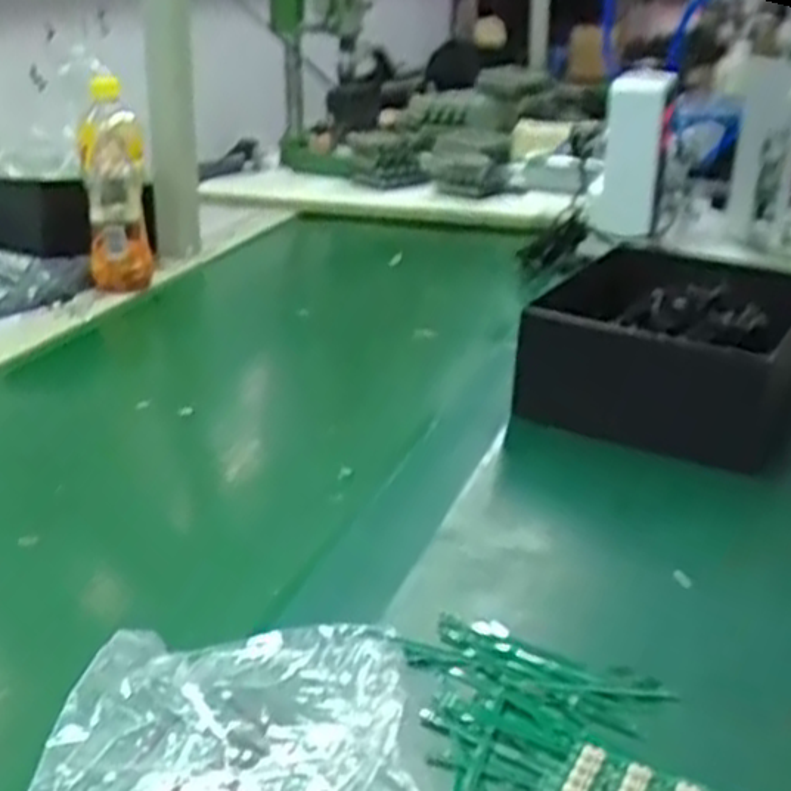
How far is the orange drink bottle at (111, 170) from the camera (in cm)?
111.0
